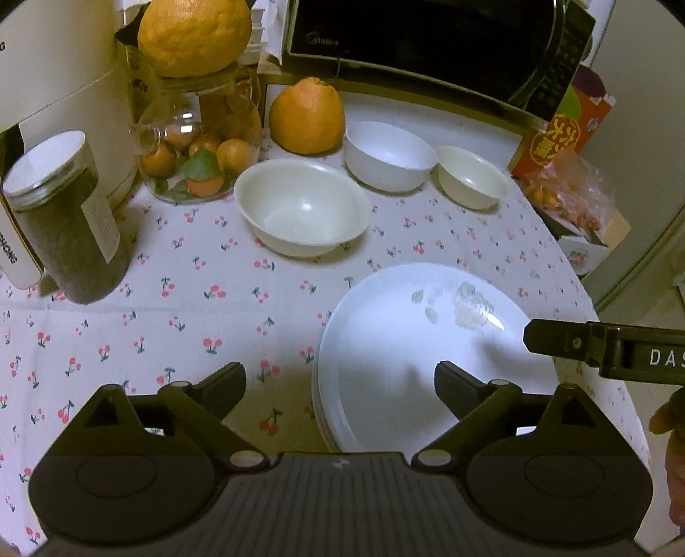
Prompt: Depth estimate for the spot at pixel (138, 153), please.
Response: 22.9 centimeters.

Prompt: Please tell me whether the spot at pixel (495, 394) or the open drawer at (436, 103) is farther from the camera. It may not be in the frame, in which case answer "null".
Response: null

